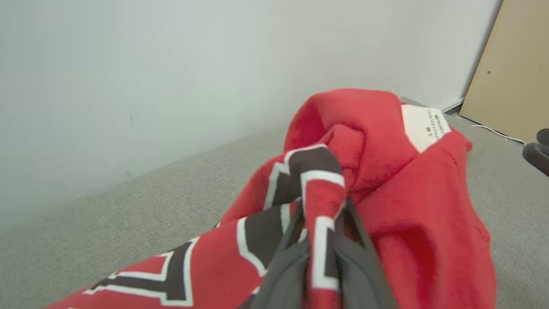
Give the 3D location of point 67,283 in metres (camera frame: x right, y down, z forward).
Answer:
(-0.147, 0.092, 0.233)

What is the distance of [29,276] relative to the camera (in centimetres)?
24.0

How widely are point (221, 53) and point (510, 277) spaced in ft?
1.577

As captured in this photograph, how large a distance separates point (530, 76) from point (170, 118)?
1094mm

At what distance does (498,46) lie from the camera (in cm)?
97.7

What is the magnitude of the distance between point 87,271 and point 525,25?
1241 mm

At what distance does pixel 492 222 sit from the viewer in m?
0.308

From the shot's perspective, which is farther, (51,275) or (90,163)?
(90,163)

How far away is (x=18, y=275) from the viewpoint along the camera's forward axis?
24.0 cm

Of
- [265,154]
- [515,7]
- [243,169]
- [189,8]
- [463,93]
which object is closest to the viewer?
[243,169]

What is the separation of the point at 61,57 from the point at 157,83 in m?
0.115

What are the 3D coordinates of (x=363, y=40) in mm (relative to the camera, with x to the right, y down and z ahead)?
(204, -262, 700)

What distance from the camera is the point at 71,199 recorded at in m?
0.465

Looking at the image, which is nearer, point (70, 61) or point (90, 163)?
point (70, 61)

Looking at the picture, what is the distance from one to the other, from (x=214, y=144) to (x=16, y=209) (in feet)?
0.927

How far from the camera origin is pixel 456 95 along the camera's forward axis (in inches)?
46.87

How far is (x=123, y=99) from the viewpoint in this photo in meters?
0.454

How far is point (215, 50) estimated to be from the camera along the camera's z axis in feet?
1.657

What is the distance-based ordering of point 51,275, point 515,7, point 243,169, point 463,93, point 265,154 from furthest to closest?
1. point 463,93
2. point 515,7
3. point 265,154
4. point 243,169
5. point 51,275

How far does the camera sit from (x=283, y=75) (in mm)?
608

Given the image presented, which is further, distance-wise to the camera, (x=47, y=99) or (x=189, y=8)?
(x=189, y=8)

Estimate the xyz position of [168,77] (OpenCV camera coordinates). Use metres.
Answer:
(-0.151, -0.110, 0.478)

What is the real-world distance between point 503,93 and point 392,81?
0.502 meters
